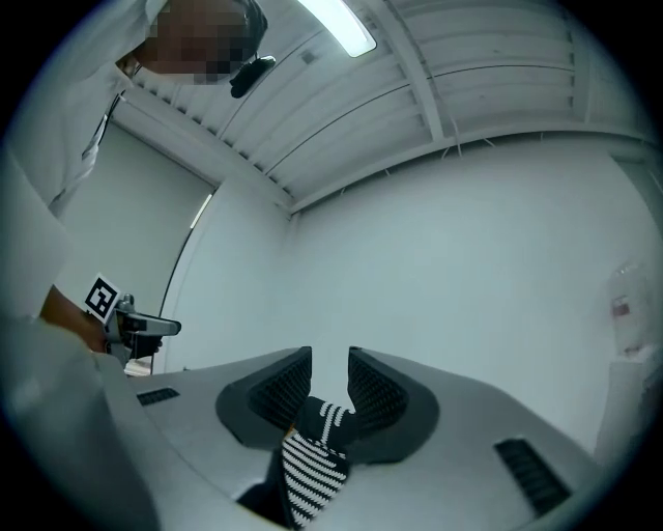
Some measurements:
**Please give distance of the spot at pixel (406, 264) from the spot at pixel (317, 210). [centimeters] A rough figure will do.**
Around 135 centimetres.

**Please give distance of the spot at pixel (427, 288) from the spot at pixel (196, 204). [centimeters] A rough figure will do.**
Around 191 centimetres.

**Please give distance of the spot at pixel (242, 217) from the spot at pixel (334, 363). [centimeters] A rough figure will do.**
Around 149 centimetres.

**Please report the distance between the lens and the spot at pixel (406, 264). [centimeters] A rough figure will do.**
Somewhere near 82 centimetres.

**Which of these is closer to the viewer: the spot at pixel (317, 210) or the spot at pixel (334, 363)?**
The closer one is the spot at pixel (334, 363).

**Roughly how much farther back than the spot at pixel (196, 204) is the spot at pixel (266, 159), in centimeters? A rough figure will do.**
Something like 38 centimetres.

**Camera-to-spot at pixel (427, 288) range, in centimeters? A rough figure will do.**
Somewhere near 69 centimetres.

**What's the distance from my viewpoint to the spot at pixel (242, 217), in centimeters? A rough figure will do.**
The depth is 139 centimetres.

